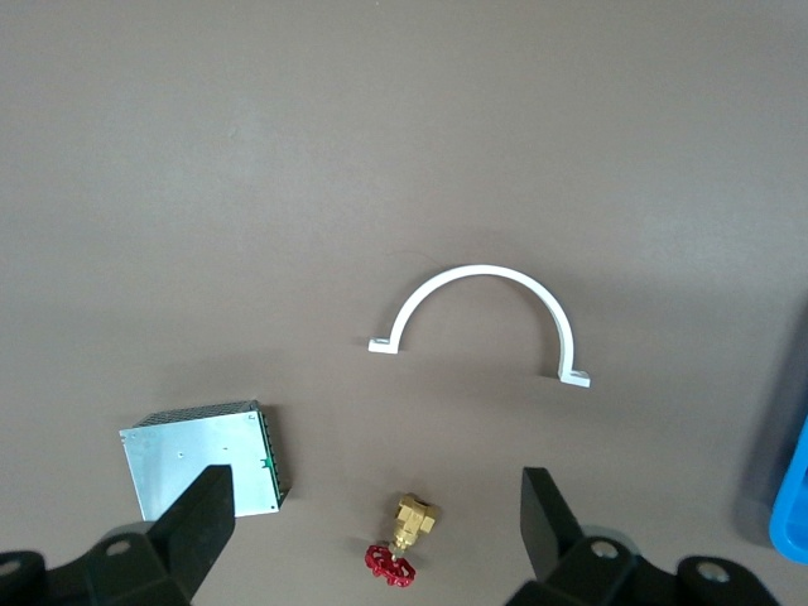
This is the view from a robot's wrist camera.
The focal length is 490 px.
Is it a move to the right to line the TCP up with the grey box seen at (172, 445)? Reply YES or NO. NO
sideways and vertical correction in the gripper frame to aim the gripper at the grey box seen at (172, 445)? left by 7.9 inches, then down by 3.3 inches
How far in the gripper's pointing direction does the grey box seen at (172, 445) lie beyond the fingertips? ~10.4 inches
